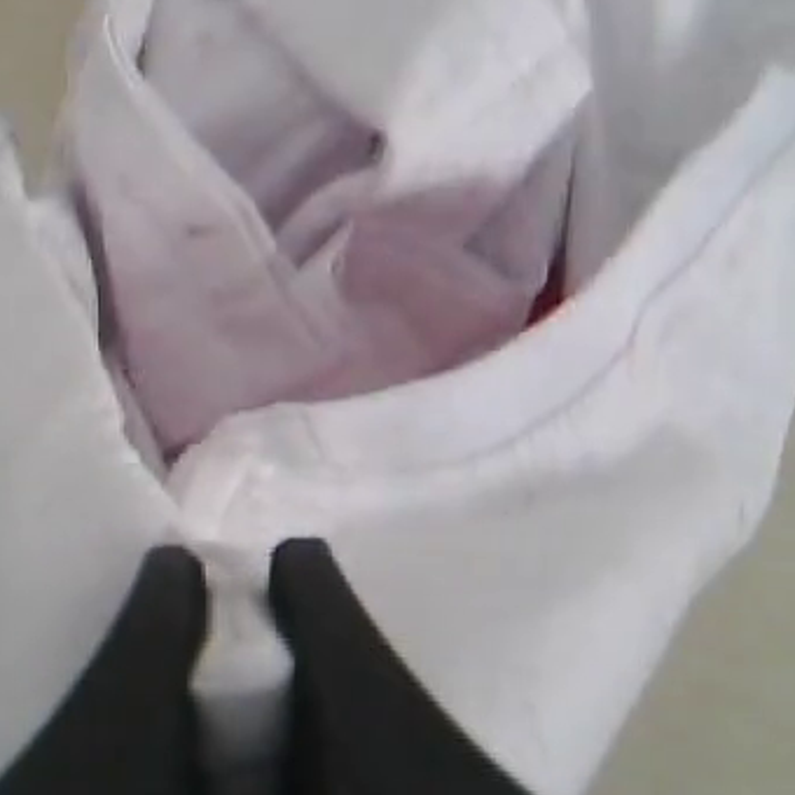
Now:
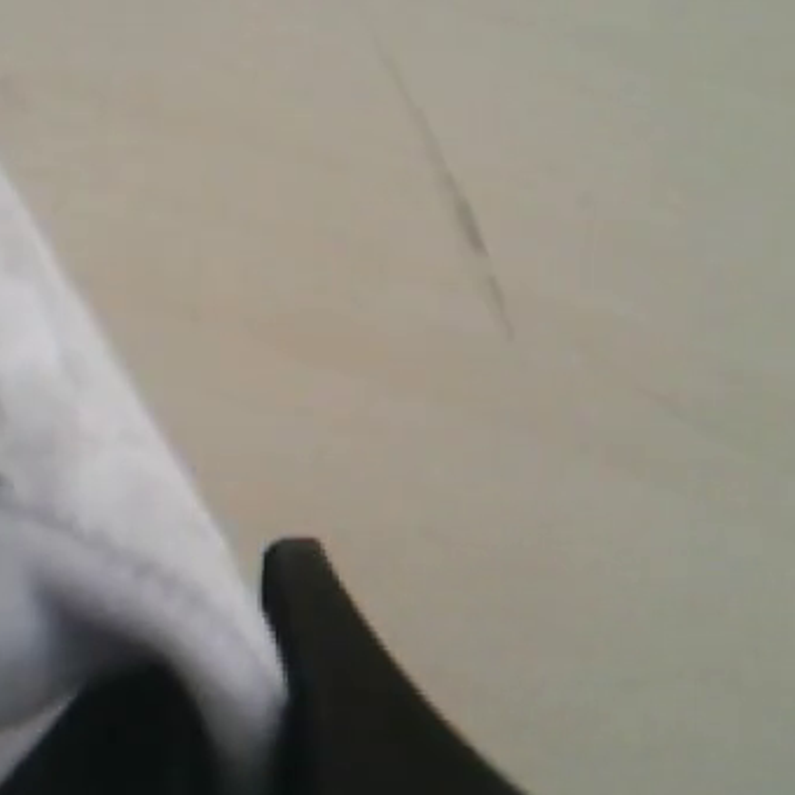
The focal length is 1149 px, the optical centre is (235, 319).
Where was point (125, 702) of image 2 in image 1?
on the gripper
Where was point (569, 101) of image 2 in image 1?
out of view
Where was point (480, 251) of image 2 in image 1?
out of view
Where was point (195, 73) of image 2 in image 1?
out of view
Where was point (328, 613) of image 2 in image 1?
on the gripper
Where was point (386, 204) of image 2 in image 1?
out of view
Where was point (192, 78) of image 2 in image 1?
out of view
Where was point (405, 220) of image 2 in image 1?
out of view
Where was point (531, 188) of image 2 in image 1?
out of view
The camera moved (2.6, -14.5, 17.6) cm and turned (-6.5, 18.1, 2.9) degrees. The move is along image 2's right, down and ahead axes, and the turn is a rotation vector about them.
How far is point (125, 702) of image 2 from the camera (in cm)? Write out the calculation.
Match in image 1: it moves with the camera, so can't triangulate
Estimated depth ≈ 8.6 cm
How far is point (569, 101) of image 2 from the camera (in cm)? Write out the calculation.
Match in image 1: out of view, so can't triangulate
Estimated depth ≈ 18.0 cm
